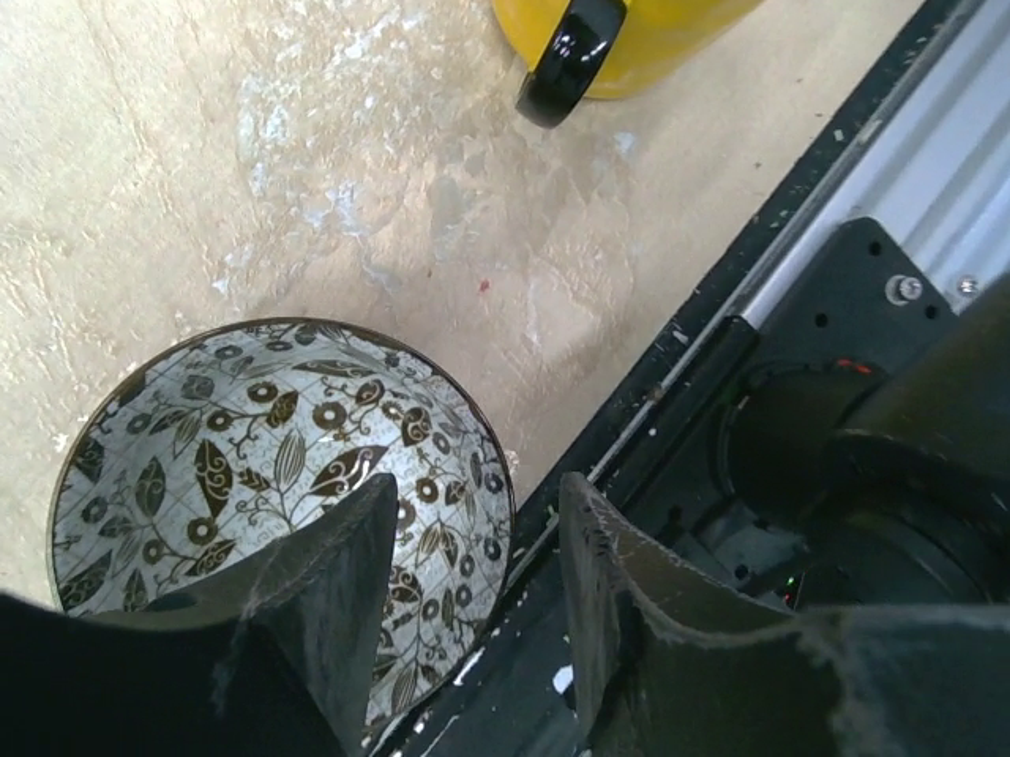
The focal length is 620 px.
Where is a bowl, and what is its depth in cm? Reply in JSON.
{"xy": [243, 434], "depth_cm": 19.7}
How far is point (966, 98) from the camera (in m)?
0.275
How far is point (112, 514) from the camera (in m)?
0.164
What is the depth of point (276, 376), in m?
0.190
